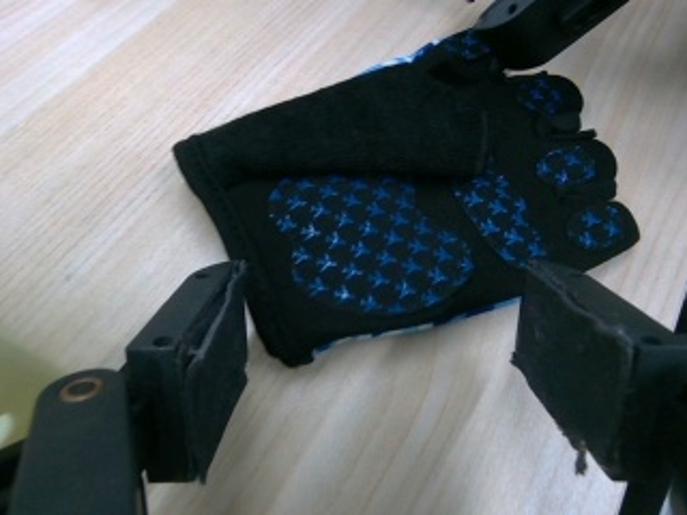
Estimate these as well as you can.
<question>Distance of pixel [284, 483] from the lens?
a. 10 cm b. 19 cm</question>
<answer>a</answer>
<question>need distance pixel [297, 187] to pixel [649, 108]
a. 50 cm b. 32 cm c. 13 cm d. 20 cm</question>
<answer>c</answer>
<question>Say the depth of pixel [155, 35].
a. 8 cm b. 4 cm c. 2 cm d. 16 cm</question>
<answer>d</answer>
<question>Out of pixel [3, 410] and pixel [331, 112], which one is the farther away?
a. pixel [3, 410] b. pixel [331, 112]</question>
<answer>b</answer>
<question>When you look at this picture and think about how far things are from the camera, which would you say is nearer, pixel [649, 108] or pixel [297, 187]?
a. pixel [297, 187] b. pixel [649, 108]</question>
<answer>a</answer>
